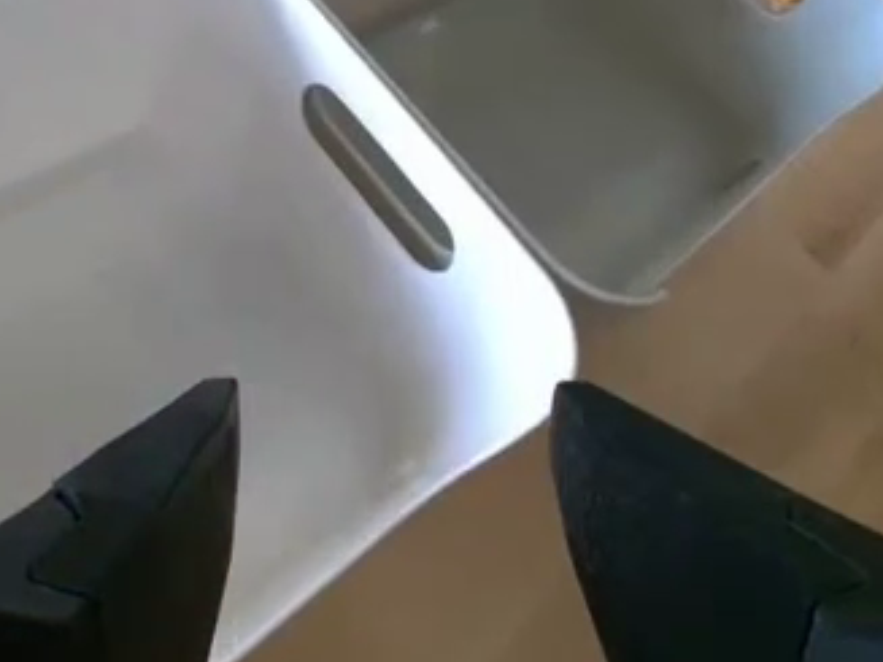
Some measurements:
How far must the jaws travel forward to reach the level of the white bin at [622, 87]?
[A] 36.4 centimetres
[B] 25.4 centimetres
B

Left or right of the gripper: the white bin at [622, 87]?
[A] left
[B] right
B

